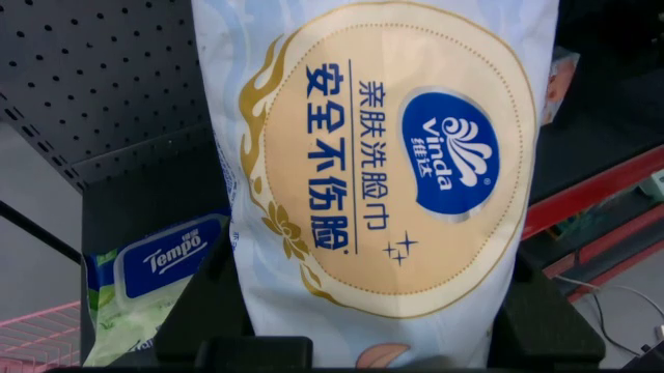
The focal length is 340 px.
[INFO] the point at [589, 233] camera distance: 82.0 centimeters
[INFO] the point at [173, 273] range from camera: 29.8 centimeters
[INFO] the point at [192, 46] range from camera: 40.4 centimeters
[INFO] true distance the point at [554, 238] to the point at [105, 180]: 93.3 centimeters
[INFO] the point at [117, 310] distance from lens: 28.3 centimeters
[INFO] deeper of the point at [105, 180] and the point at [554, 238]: the point at [554, 238]
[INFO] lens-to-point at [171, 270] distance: 29.9 centimeters
